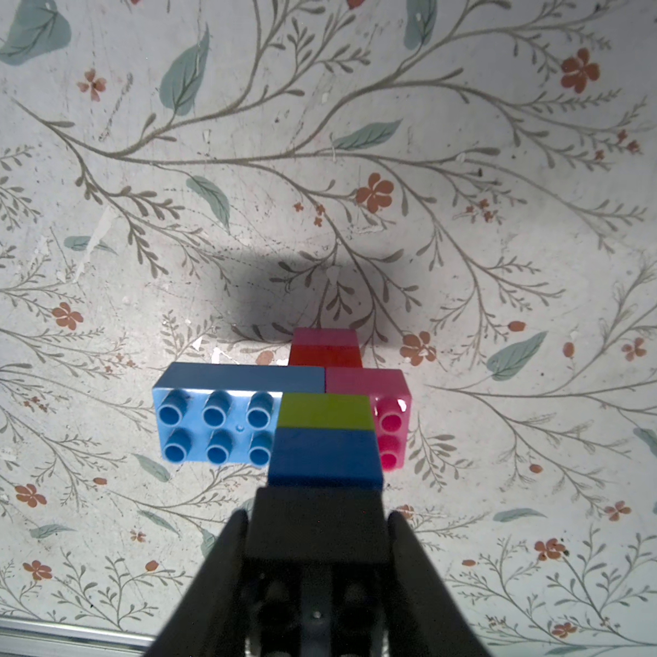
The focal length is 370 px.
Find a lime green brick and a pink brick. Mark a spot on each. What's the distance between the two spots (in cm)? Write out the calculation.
Lime green brick: pixel (306, 411), depth: about 12.3 cm
Pink brick: pixel (306, 336), depth: about 17.9 cm
Offset across the image: about 2.2 cm
Depth offset = 17.9 - 12.3 = 5.6 cm
Total distance = sqrt(offset across the image^2 + depth offset^2) = sqrt(2.2^2 + 5.6^2) = 6.0 cm
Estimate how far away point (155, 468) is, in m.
0.22
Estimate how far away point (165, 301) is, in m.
0.18
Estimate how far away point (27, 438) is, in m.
0.21
